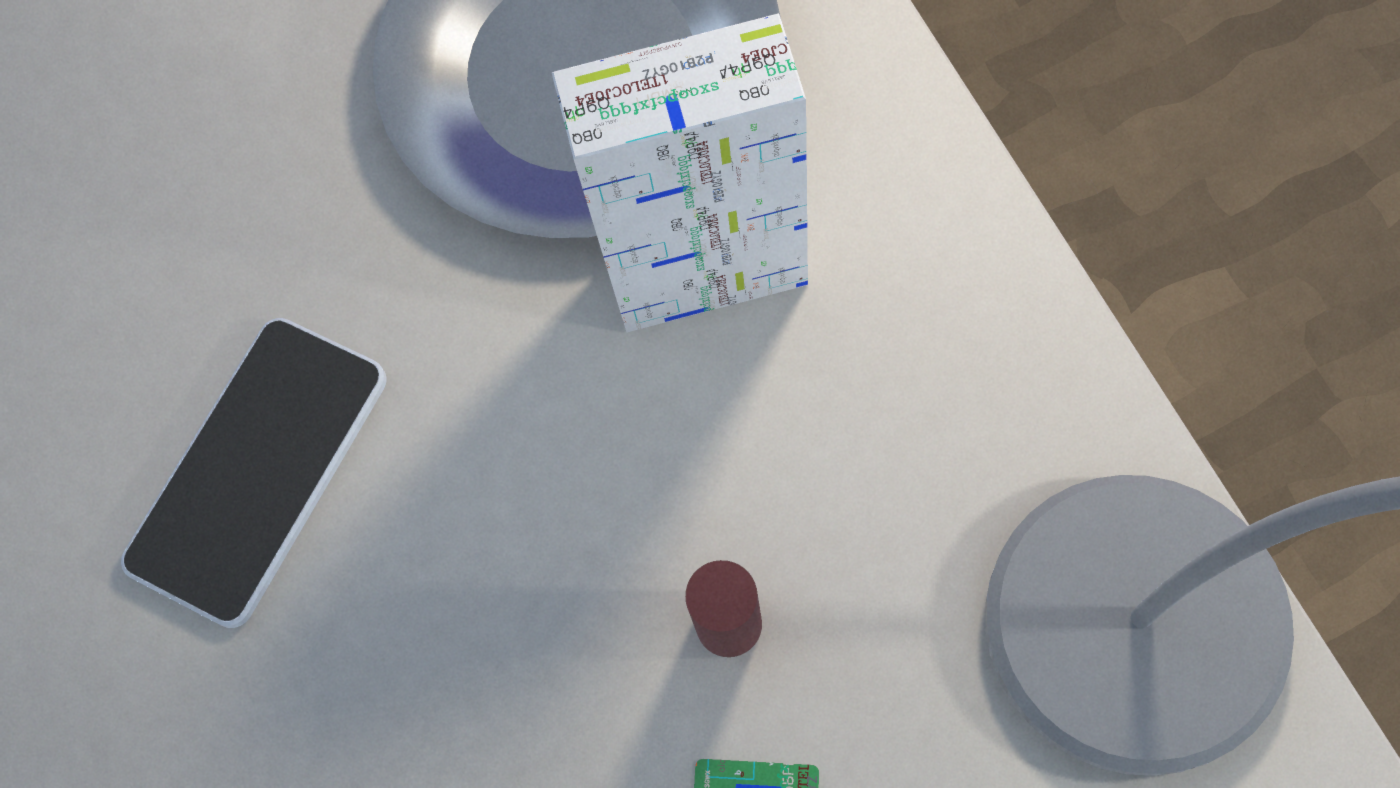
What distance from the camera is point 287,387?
767 millimetres

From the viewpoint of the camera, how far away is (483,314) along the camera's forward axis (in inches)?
30.78

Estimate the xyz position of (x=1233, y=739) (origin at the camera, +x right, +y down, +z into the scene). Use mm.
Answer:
(224, 145, 678)

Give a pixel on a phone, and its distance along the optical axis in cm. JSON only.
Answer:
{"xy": [254, 472], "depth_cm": 75.5}

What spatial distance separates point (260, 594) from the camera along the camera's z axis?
73.9 centimetres

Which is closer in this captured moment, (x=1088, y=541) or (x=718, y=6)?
(x=1088, y=541)

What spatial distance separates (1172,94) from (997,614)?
107.3 cm

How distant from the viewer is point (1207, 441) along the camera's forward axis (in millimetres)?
1514

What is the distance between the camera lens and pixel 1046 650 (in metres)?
0.693

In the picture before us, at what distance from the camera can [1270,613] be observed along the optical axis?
692 millimetres

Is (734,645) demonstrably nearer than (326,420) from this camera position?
Yes

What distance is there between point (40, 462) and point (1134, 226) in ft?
3.686

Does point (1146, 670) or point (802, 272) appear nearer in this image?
point (1146, 670)

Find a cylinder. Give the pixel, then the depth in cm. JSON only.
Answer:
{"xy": [724, 608], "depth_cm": 66.4}

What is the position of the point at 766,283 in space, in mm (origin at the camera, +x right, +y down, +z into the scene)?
(31, -52, 760)

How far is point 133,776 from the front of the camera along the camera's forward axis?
0.720 meters

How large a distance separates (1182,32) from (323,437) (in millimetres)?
1188

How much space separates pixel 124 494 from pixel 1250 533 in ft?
1.670

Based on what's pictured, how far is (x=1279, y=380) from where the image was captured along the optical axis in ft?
5.016
